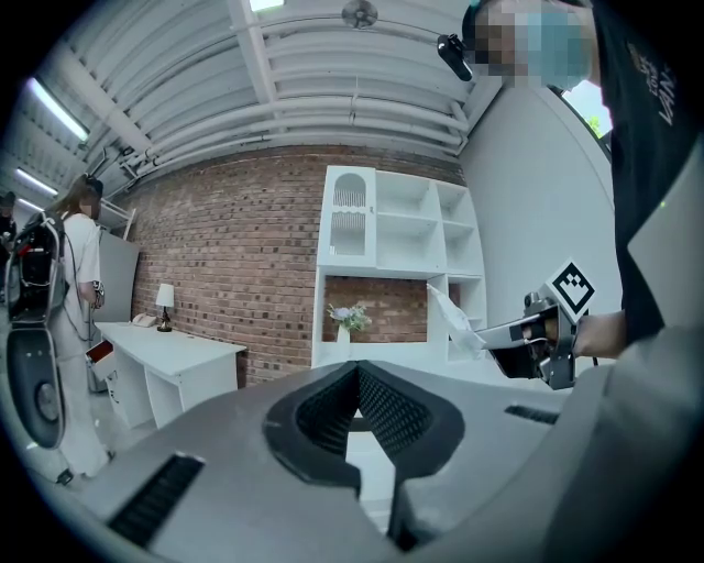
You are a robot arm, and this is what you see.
[INFO] closest between point (425, 306) and point (452, 227): point (452, 227)
[INFO] camera depth of point (479, 291) (centimeters): 90.1
[INFO] camera-to-point (221, 311) distance (centimeters): 104.4
[INFO] camera depth of point (222, 273) (centimeters): 108.8
